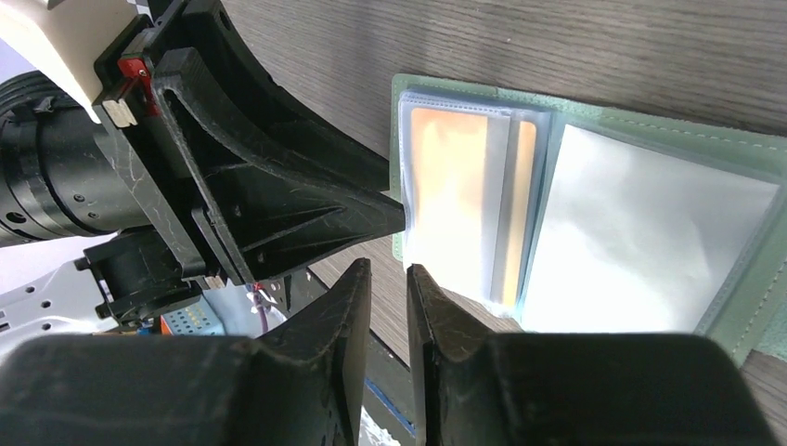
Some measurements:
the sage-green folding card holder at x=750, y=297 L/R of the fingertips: Right.
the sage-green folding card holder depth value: 4.6 inches.
